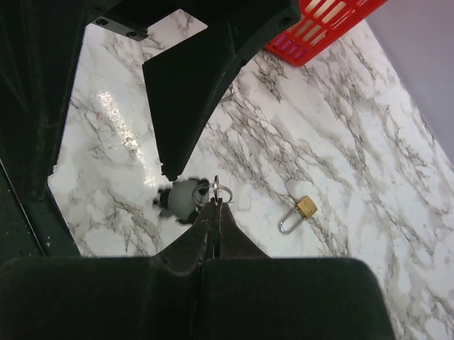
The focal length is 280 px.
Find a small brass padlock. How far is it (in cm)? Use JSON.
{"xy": [306, 207], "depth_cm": 44.4}
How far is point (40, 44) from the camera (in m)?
0.078
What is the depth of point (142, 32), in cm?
16.5
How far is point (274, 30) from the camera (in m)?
0.147
